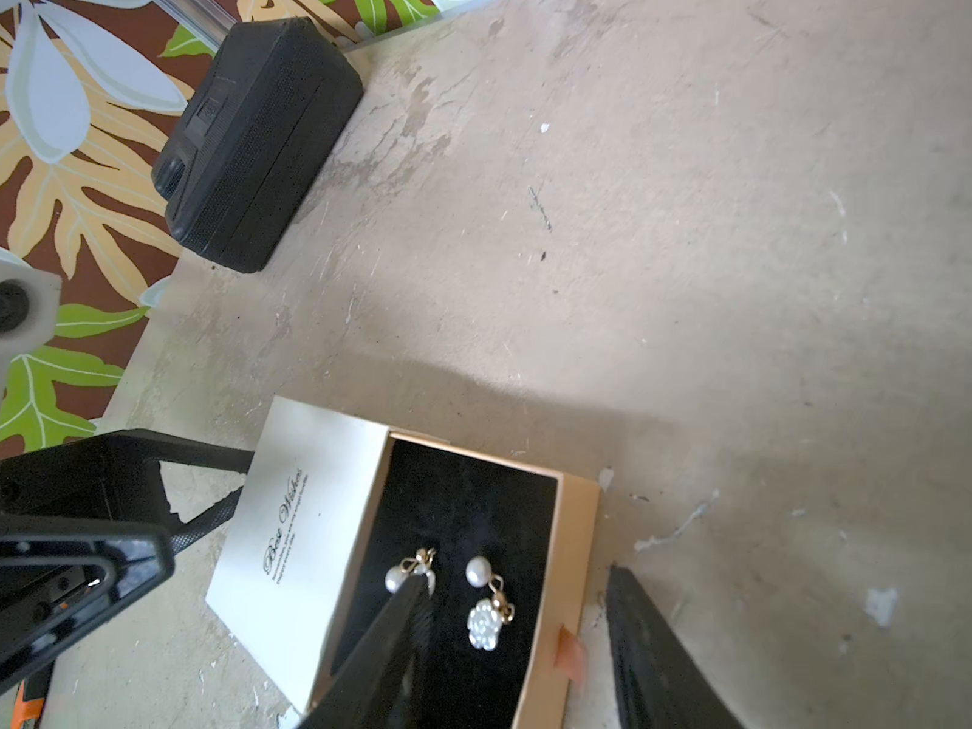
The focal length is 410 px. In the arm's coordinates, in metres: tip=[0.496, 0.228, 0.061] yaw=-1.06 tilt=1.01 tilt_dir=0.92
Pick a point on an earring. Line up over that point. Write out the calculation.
Earring: at (490, 613)
Spot straight below the gripper: (557, 592)
Offset right in the picture ≈ -0.023 m
Offset up in the picture ≈ -0.007 m
Picture right, in the arm's axes = (cos(yaw), sin(yaw)) = (cos(-1.06), sin(-1.06)) = (0.489, -0.872)
Picture up, in the arm's axes = (-sin(yaw), cos(yaw)) = (0.872, 0.489)
Move = offset right × picture right + offset up × picture up = -0.023 × (0.489, -0.872) + (-0.007) × (0.872, 0.489) = (-0.017, 0.017) m
New position = tip + move = (0.496, 0.228) + (-0.017, 0.017) = (0.479, 0.245) m
Distance to move = √((-0.017)² + 0.017²) = 0.024 m
Lined up before moving (within 0.02 m)? 0.024 ≥ 0.02, so no
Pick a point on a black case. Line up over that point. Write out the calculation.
Black case: at (280, 92)
Spot straight below the gripper: (557, 592)
Offset right in the picture ≈ -0.203 m
Offset up in the picture ≈ 0.304 m
Picture right, in the arm's axes = (cos(yaw), sin(yaw)) = (cos(-1.06), sin(-1.06)) = (0.489, -0.872)
Picture up, in the arm's axes = (-sin(yaw), cos(yaw)) = (0.872, 0.489)
Move = offset right × picture right + offset up × picture up = -0.203 × (0.489, -0.872) + 0.304 × (0.872, 0.489) = (0.166, 0.326) m
New position = tip + move = (0.496, 0.228) + (0.166, 0.326) = (0.662, 0.554) m
Distance to move = √(0.166² + 0.326²) = 0.366 m
Lined up before moving (within 0.02 m)? 0.366 ≥ 0.02, so no
